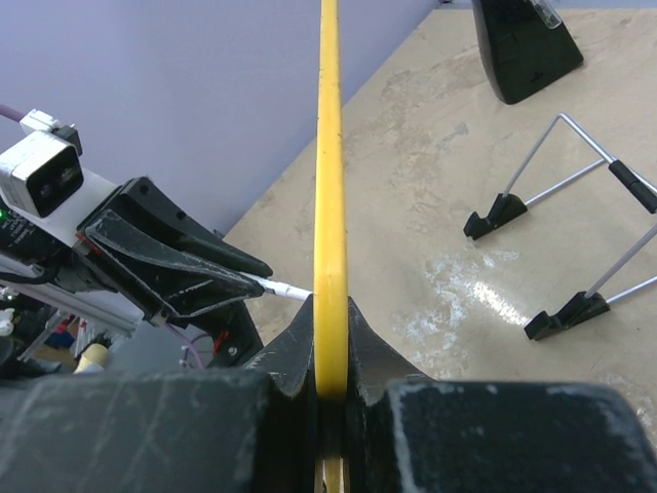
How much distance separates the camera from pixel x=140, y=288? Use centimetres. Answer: 29.9 cm
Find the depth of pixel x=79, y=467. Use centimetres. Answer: 3.0 cm
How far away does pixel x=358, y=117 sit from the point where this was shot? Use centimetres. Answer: 82.4 cm
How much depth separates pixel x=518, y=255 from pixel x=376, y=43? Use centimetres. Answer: 43.4 cm
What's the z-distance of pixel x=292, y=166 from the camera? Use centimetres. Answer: 89.0 cm
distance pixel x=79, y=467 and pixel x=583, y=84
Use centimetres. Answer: 63.7 cm
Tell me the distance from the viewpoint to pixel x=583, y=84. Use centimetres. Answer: 51.6 cm
